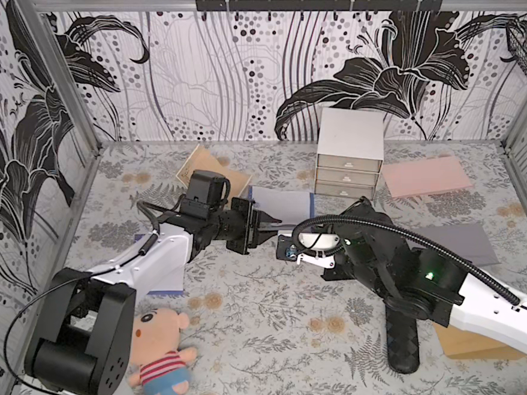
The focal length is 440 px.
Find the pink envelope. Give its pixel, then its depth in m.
(427, 175), 1.161 m
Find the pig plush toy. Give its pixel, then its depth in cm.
(161, 376), 78.2 cm
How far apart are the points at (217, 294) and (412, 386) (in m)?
0.43
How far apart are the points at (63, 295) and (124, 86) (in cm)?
76.3
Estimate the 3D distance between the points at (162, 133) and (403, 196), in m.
0.68
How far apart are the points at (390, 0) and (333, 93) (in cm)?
28.6
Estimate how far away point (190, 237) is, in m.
0.65
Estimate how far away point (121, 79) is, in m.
1.11
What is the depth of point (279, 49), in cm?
105.2
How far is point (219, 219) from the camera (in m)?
0.77
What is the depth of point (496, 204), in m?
1.10
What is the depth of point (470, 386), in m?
0.82
